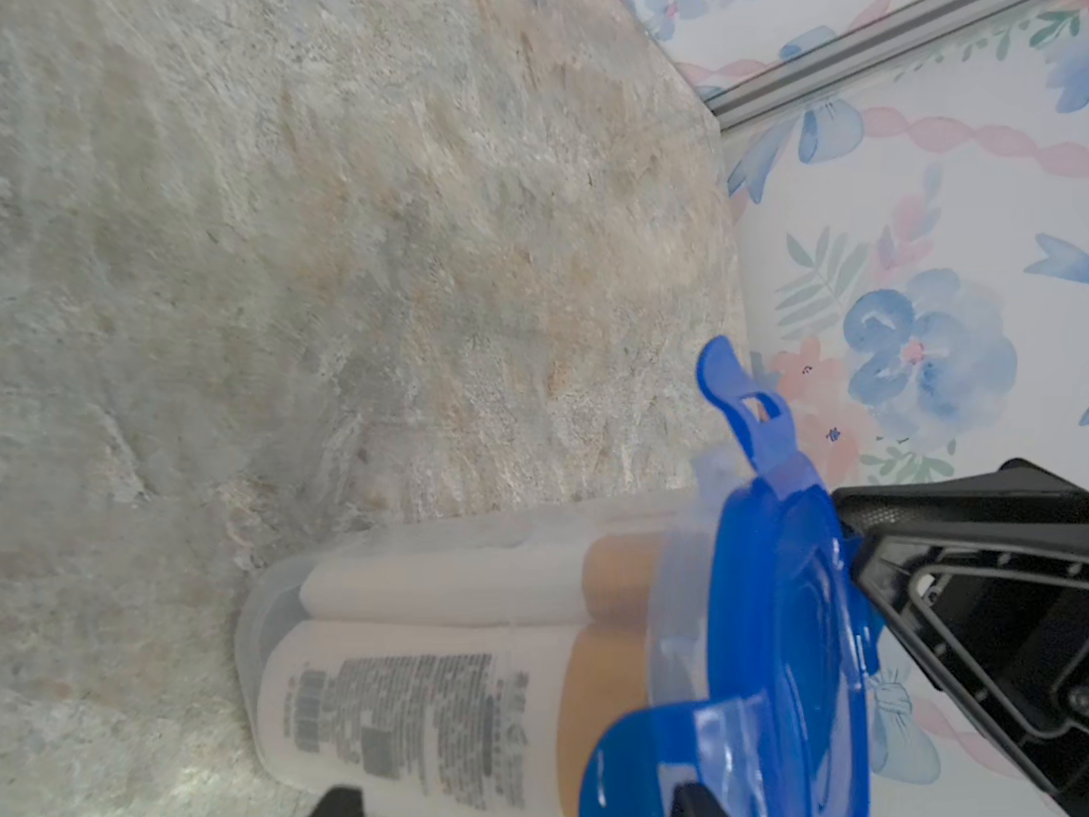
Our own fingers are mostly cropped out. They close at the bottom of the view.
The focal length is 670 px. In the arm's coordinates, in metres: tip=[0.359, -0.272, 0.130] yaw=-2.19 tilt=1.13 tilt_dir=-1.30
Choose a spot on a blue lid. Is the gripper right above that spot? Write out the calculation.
Blue lid: pixel (774, 746)
Where the gripper would land: (135, 749)
Error right in the image: about 0.025 m
Error up in the image: about 0.007 m
Image right, in the arm's axes = (cos(yaw), sin(yaw)) = (cos(-2.19), sin(-2.19)) = (-0.580, -0.814)
Image up, in the arm's axes = (-sin(yaw), cos(yaw)) = (0.814, -0.580)
Move = error right * image right + error up * image up = 0.025 * (-0.580, -0.814) + 0.007 * (0.814, -0.580) = (-0.009, -0.024) m
Target = tip + move = (0.359, -0.272) + (-0.009, -0.024) = (0.350, -0.296) m
Length of the move = sqrt((-0.009)^2 + (-0.024)^2) = 0.026 m
Lined up (within 0.02 m)? 0.026 >= 0.02, so no
